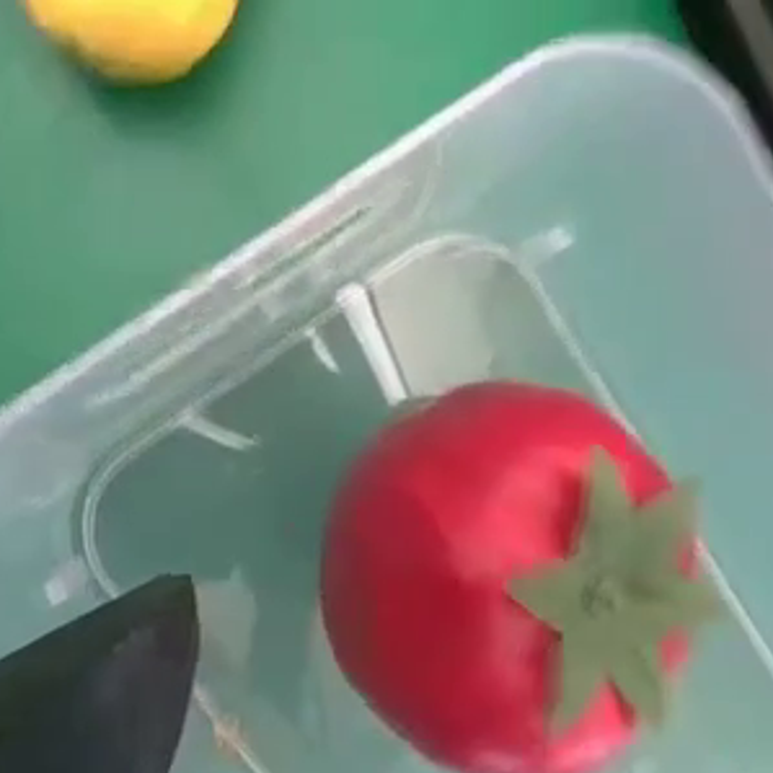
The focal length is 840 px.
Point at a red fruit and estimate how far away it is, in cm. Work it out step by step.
Position in the image: (508, 505)
Edge pixels: (376, 437), (637, 716)
Apparent size = sqrt((637 - 376)^2 + (716 - 437)^2) = 382 px
True size: about 6.0 cm
Distance = focal length * true size / apparent size = 840 * 6.0 / 382 = 13.2 cm
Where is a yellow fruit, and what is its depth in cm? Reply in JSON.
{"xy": [146, 42], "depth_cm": 14.6}
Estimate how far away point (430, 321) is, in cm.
19.1
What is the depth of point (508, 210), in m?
0.194
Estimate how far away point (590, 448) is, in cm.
12.6
